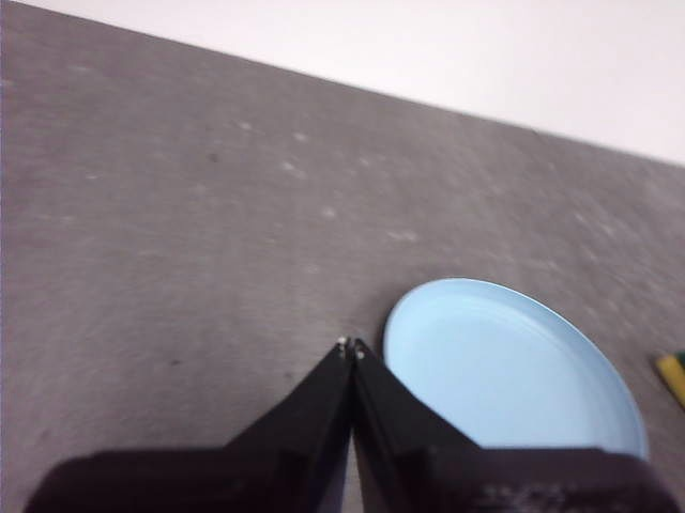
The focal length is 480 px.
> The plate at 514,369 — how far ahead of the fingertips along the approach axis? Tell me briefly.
The axial distance from the jaws to the plate at 514,369 is 22.0 centimeters.
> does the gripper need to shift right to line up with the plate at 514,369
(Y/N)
Y.
